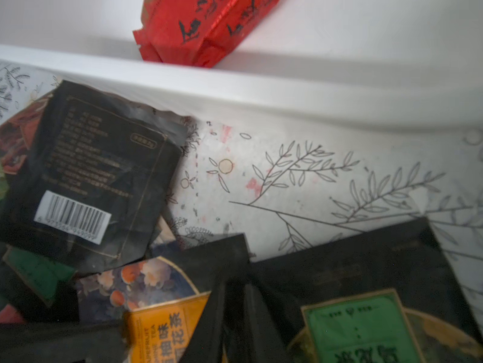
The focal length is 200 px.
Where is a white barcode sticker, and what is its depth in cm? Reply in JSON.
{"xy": [72, 217], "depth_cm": 10.7}
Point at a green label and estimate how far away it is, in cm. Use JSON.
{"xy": [358, 328], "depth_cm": 8.1}
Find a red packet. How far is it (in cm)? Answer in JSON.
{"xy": [191, 32], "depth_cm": 10.9}
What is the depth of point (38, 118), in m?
0.138
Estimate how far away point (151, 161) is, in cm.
11.5
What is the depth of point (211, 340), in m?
0.063
